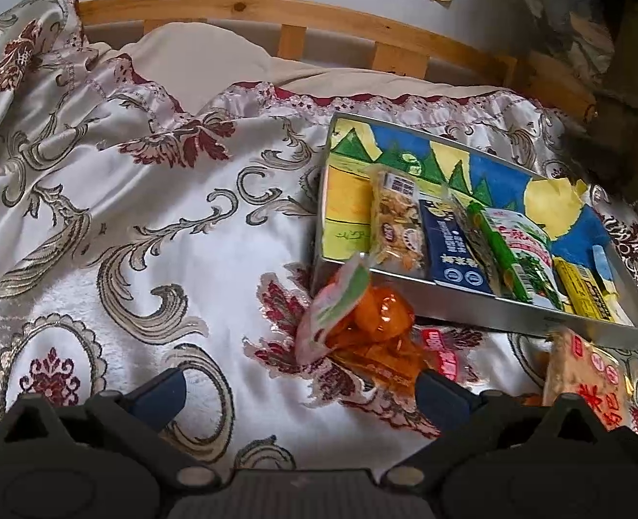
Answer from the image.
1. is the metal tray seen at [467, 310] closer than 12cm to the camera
No
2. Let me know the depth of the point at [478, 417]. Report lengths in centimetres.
7.8cm
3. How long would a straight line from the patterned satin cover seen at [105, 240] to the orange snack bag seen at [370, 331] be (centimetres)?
18.0cm
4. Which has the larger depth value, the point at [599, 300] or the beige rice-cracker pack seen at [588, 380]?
The point at [599, 300]
